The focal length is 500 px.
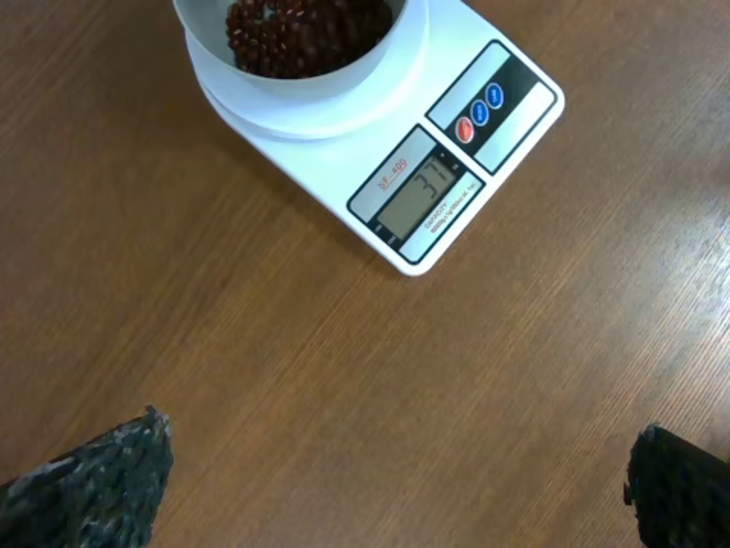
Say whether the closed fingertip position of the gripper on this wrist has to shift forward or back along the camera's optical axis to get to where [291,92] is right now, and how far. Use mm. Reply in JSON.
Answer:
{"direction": "forward", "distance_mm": 160}

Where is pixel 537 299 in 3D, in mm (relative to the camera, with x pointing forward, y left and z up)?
(300, -108, -16)

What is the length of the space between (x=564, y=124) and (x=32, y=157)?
0.35 m

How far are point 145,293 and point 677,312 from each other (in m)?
0.33

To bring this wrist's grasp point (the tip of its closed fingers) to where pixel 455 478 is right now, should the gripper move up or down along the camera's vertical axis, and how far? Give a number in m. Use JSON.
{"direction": "down", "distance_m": 0.088}

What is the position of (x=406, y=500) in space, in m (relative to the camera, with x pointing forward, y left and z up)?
(0.291, -0.025, -0.134)

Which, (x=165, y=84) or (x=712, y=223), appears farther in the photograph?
(x=165, y=84)

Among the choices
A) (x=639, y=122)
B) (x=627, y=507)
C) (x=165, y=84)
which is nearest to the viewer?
(x=627, y=507)

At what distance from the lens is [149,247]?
322mm

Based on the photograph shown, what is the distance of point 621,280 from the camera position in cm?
29.8

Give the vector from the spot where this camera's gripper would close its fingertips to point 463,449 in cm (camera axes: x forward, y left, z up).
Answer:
(19.7, -5.2, -7.2)

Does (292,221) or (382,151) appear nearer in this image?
(382,151)

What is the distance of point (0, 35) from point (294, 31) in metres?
0.21

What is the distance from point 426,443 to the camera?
0.29 meters

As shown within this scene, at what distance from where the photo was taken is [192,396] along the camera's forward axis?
1.010 ft

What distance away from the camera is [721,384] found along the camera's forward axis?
0.939 feet

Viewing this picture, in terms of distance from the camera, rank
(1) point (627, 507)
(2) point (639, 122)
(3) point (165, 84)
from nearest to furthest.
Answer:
(1) point (627, 507)
(2) point (639, 122)
(3) point (165, 84)

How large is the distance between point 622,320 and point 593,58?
17.5cm

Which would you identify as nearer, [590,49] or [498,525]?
[498,525]

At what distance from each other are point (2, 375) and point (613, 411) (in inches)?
14.71

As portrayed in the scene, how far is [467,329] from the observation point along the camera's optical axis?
30.1 centimetres

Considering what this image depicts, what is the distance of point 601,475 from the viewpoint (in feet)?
0.93

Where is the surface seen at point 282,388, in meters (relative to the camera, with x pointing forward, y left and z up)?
(0.304, 0.049, -0.070)

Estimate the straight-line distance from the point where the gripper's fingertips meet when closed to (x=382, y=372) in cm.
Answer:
20.8

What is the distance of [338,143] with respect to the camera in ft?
0.97

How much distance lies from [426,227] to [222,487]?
0.644ft

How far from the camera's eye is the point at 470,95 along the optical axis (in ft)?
0.98
